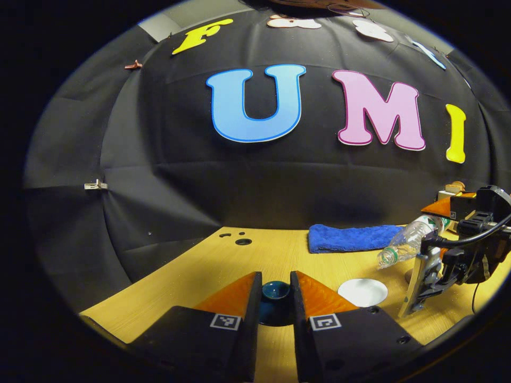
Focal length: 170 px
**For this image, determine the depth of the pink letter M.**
16.1 inches

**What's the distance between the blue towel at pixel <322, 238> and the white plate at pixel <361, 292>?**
10.7 inches

